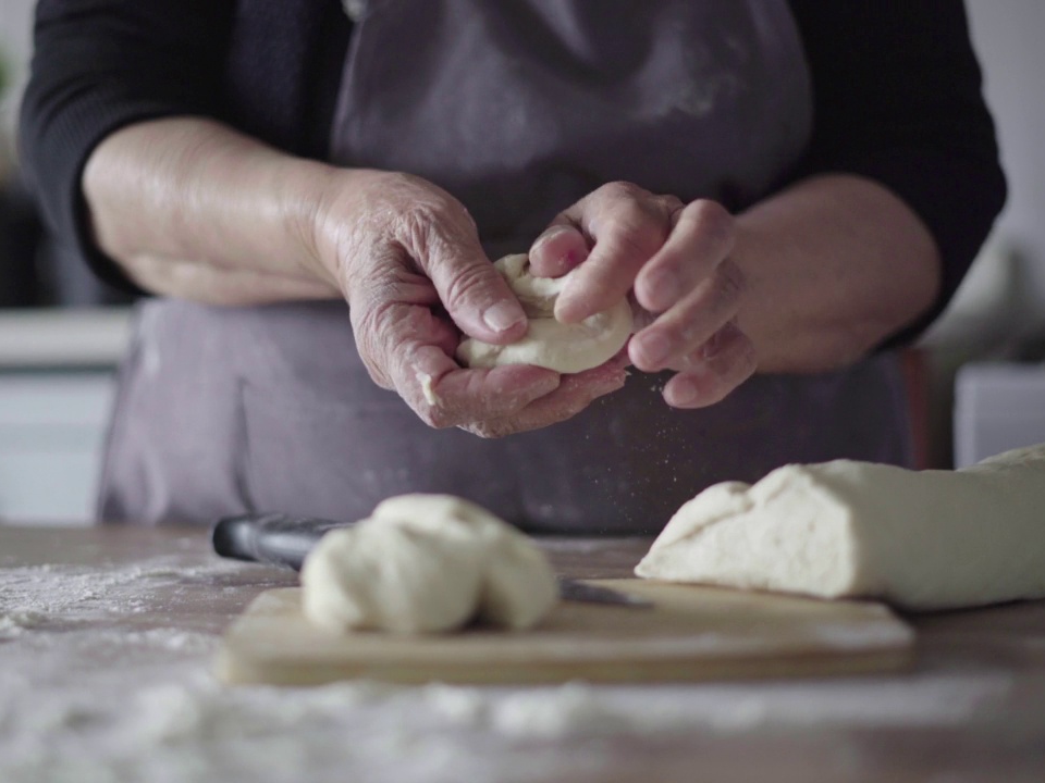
1. How long is the wooden cutting board @ (584, 641), measured along its longest visible side? A rough figure will do.
~24 centimeters
2. How long is the ball of dough @ (427, 570), measured along its longest visible side? A rough figure will do.
~9 centimeters
3. How much distance separates the camera from the ball of dough @ (427, 570)? A rough figure will do.
~67 centimeters
